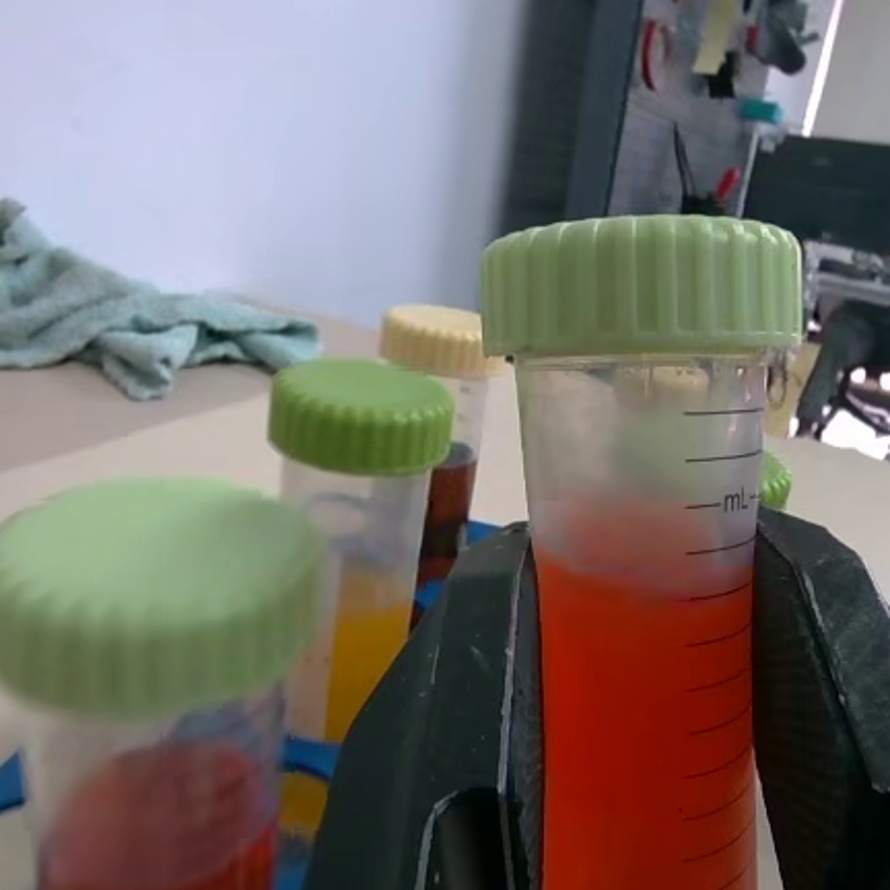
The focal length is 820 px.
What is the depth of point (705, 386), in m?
0.08
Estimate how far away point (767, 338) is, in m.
0.08
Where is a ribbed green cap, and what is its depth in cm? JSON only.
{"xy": [606, 283], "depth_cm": 7.4}
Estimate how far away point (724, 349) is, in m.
0.08
